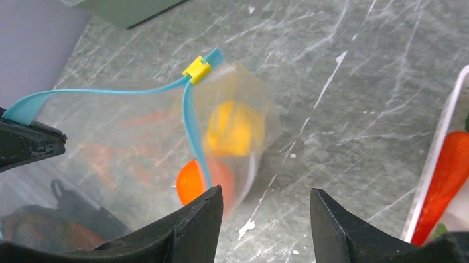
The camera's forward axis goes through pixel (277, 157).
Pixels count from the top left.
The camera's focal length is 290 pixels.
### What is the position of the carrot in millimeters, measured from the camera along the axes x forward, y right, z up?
(335, 215, 6)

